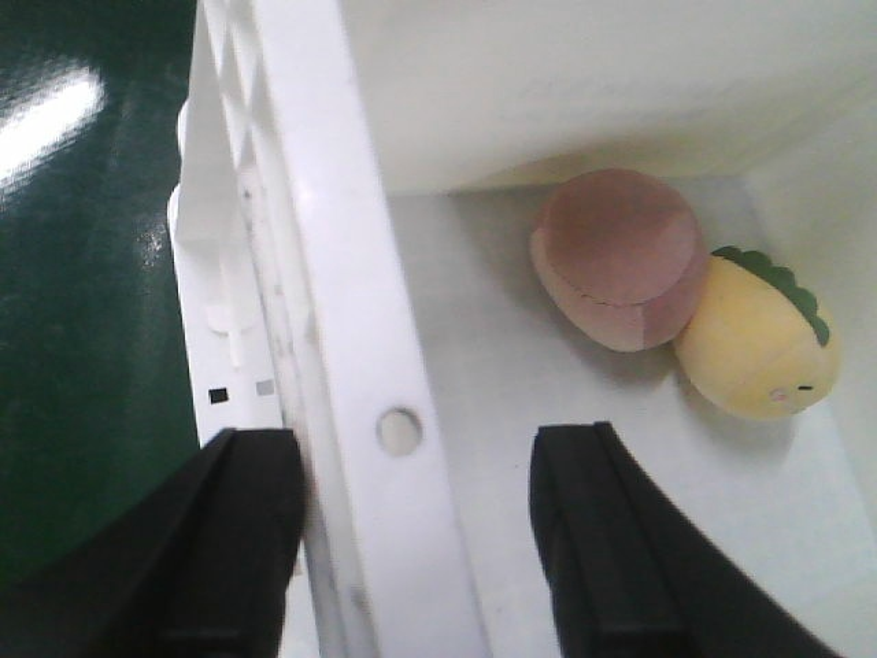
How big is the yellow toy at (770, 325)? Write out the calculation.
True size ≈ 7.2 cm
Opposite edges: (732, 413), (792, 275)
Apparent size = √((792 - 732)² + (413 - 275)²) = 150 px
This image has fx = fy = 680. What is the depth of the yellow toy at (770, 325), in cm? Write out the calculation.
Distance from the camera = focal length × true size / apparent size = 680 × 7.2 / 150 = 32.6 cm
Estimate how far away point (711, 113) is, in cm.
33.2
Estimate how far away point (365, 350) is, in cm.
8.7
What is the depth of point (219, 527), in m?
0.09
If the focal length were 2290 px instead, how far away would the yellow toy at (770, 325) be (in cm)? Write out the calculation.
Distance from the camera = focal length × true size / apparent size = 2290 × 7.2 / 150 = 109.9 cm
